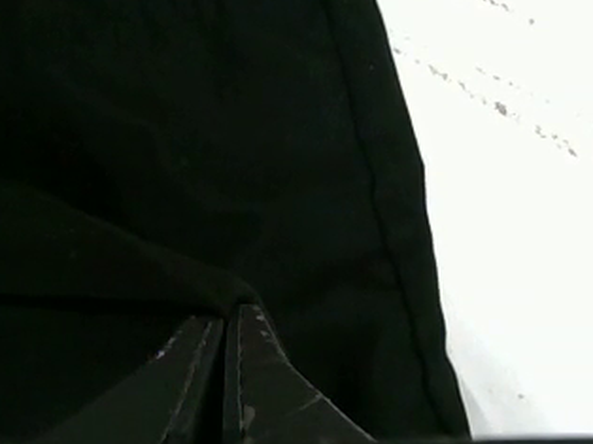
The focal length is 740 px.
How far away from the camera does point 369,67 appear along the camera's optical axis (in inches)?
9.51

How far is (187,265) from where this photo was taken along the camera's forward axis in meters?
0.230

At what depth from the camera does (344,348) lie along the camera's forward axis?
247 millimetres

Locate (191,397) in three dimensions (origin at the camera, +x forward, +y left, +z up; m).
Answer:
(0.094, 0.014, -0.023)

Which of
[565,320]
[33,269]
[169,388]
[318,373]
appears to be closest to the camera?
[169,388]

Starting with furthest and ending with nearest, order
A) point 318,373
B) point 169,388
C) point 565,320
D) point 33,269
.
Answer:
1. point 565,320
2. point 318,373
3. point 33,269
4. point 169,388

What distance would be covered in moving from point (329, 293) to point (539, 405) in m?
0.113

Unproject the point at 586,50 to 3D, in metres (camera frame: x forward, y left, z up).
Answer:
(0.280, -0.108, 0.064)

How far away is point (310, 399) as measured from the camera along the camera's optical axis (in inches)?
3.70

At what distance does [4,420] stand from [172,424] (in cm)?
15.5

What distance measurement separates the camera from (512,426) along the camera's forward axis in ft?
0.968

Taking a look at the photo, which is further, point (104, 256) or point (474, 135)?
point (474, 135)

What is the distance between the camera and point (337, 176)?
243 millimetres

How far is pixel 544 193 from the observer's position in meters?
0.284

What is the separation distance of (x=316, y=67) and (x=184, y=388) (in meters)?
0.158

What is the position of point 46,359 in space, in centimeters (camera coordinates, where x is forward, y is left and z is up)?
(21.7, 7.5, -4.1)

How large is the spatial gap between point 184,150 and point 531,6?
0.139 m

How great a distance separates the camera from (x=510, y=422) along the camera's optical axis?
29.5cm

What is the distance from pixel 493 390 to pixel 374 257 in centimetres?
8.5

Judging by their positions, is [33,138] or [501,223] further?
[501,223]

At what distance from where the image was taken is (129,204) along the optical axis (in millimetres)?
224

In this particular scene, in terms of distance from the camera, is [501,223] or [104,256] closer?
[104,256]

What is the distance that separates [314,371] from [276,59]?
10.2 cm
